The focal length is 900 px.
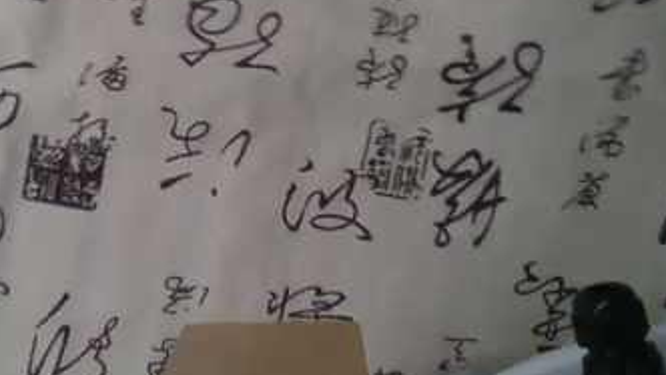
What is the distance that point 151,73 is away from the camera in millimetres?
366

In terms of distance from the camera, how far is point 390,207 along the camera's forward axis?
1.263 feet

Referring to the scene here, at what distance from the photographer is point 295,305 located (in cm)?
38.9

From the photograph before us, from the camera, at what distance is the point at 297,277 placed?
38.6cm

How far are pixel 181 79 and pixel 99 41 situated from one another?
0.04 m

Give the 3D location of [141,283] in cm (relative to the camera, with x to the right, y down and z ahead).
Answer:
(-8.1, 4.1, 38.1)

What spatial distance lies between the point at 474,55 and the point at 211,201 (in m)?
0.12

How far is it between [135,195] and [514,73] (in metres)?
0.17

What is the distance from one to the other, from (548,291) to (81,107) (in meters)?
0.21

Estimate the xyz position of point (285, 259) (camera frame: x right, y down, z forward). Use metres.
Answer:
(-0.020, 0.031, 0.385)

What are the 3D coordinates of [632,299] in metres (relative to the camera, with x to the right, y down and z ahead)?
(0.103, 0.038, 0.321)

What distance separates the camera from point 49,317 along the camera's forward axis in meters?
0.38

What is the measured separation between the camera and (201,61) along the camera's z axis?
1.205 feet

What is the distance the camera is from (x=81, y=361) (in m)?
0.38

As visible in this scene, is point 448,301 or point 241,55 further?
point 448,301

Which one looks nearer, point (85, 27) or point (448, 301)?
point (85, 27)

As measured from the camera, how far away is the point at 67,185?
371mm

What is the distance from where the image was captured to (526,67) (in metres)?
0.38

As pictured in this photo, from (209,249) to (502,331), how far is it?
131 millimetres

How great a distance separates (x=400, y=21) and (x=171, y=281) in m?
0.14
